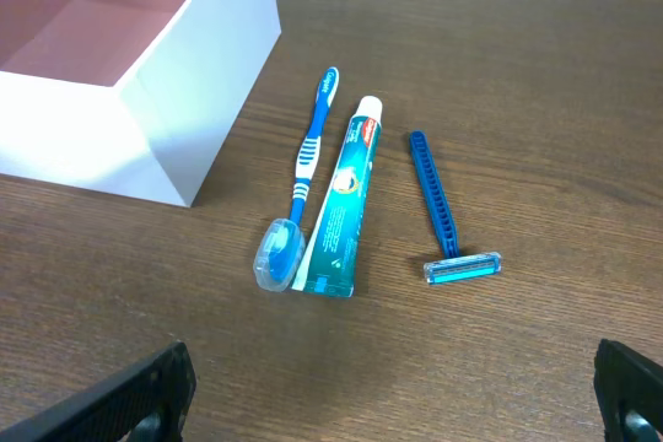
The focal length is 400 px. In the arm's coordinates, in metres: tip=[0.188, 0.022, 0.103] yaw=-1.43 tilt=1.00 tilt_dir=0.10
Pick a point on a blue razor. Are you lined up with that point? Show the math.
Blue razor: at (457, 268)
Where the gripper would land, going straight down: (370, 420)
Gap right in the picture ~ 0.045 m
Gap up in the picture ~ 0.075 m
Picture right, in the arm's axes = (cos(yaw), sin(yaw)) = (cos(-1.43), sin(-1.43)) = (0.140, -0.990)
Picture up, in the arm's axes = (-sin(yaw), cos(yaw)) = (0.990, 0.140)
Move = gap right * picture right + gap up * picture up = 0.045 * (0.140, -0.990) + 0.075 * (0.990, 0.140) = (0.081, -0.034) m
Goal = tip + move = (0.188, 0.022) + (0.081, -0.034) = (0.269, -0.012) m
Distance to move = sqrt(0.081**2 + (-0.034)**2) = 0.088 m
Lined up (within 0.02 m)? 0.088 >= 0.02, so no
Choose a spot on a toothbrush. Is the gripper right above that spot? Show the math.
Toothbrush: at (280, 252)
Where the gripper would land, going straight down: (370, 420)
Gap right in the picture ~ -0.051 m
Gap up in the picture ~ 0.080 m
Picture right, in the arm's axes = (cos(yaw), sin(yaw)) = (cos(-1.43), sin(-1.43)) = (0.140, -0.990)
Picture up, in the arm's axes = (-sin(yaw), cos(yaw)) = (0.990, 0.140)
Move = gap right * picture right + gap up * picture up = -0.051 * (0.140, -0.990) + 0.080 * (0.990, 0.140) = (0.072, 0.062) m
Goal = tip + move = (0.188, 0.022) + (0.072, 0.062) = (0.260, 0.084) m
Distance to move = sqrt(0.072**2 + 0.062**2) = 0.095 m
Lined up (within 0.02 m)? 0.095 >= 0.02, so no
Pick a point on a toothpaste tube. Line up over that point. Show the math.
Toothpaste tube: at (327, 270)
Where the gripper would land, going straight down: (370, 420)
Gap right in the picture ~ -0.026 m
Gap up in the picture ~ 0.074 m
Picture right, in the arm's axes = (cos(yaw), sin(yaw)) = (cos(-1.43), sin(-1.43)) = (0.140, -0.990)
Picture up, in the arm's axes = (-sin(yaw), cos(yaw)) = (0.990, 0.140)
Move = gap right * picture right + gap up * picture up = -0.026 * (0.140, -0.990) + 0.074 * (0.990, 0.140) = (0.070, 0.036) m
Goal = tip + move = (0.188, 0.022) + (0.070, 0.036) = (0.258, 0.058) m
Distance to move = sqrt(0.070**2 + 0.036**2) = 0.079 m
Lined up before moving (within 0.02 m)? 0.079 >= 0.02, so no
